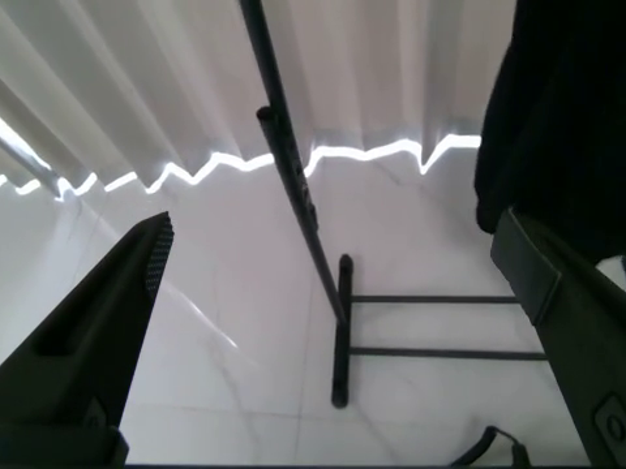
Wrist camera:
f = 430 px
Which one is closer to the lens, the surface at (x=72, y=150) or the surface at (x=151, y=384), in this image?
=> The surface at (x=151, y=384)
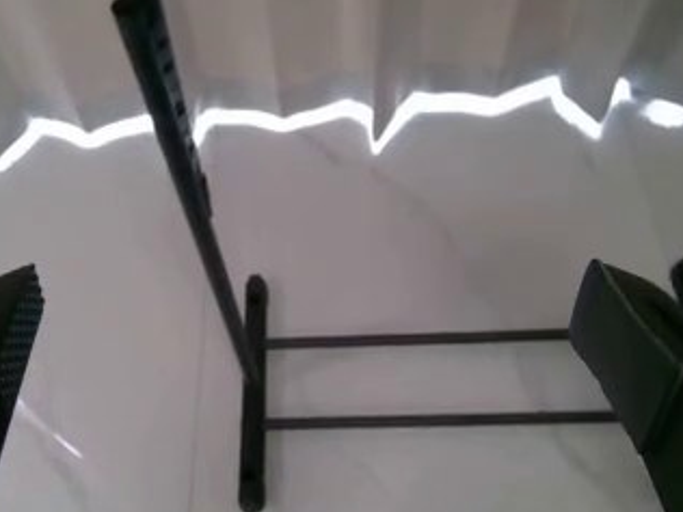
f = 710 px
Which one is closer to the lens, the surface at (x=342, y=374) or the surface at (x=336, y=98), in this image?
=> The surface at (x=342, y=374)
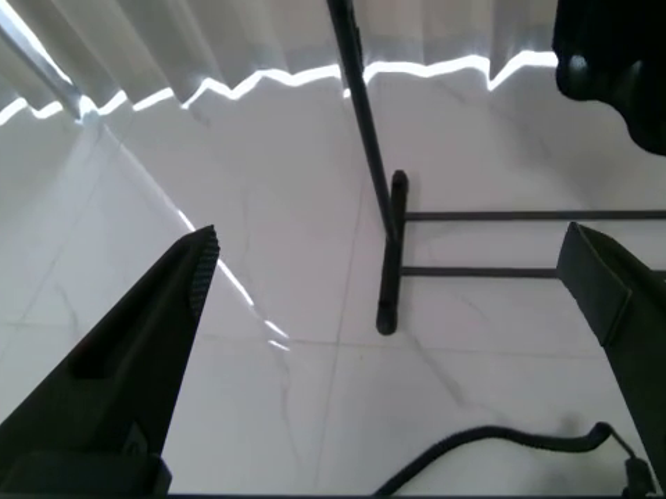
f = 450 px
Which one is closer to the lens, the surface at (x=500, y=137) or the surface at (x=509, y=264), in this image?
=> The surface at (x=509, y=264)
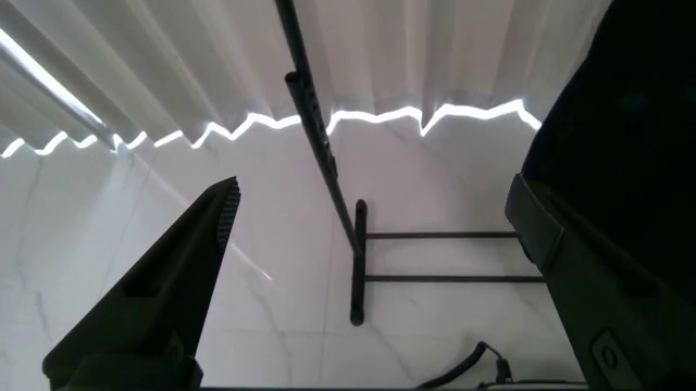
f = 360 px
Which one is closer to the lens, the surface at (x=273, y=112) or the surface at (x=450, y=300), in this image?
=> The surface at (x=450, y=300)
